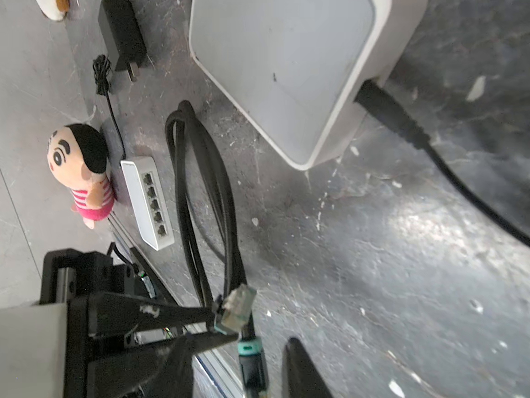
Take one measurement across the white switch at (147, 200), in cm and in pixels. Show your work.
Physical size ≈ 10.6 cm
Endpoints: (135, 157), (162, 249)
Size in pixels = √((162 - 135)² + (249 - 157)²) = 96 px
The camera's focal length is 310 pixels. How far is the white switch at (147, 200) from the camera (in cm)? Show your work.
Depth = focal length × physical size / size in pixels = 310 × 10.6 / 96 = 34.2 cm
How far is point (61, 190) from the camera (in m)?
0.703
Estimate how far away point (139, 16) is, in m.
0.275
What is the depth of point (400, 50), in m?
0.103
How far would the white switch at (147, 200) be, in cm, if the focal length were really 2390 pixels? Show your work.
Depth = focal length × physical size / size in pixels = 2390 × 10.6 / 96 = 263.9 cm
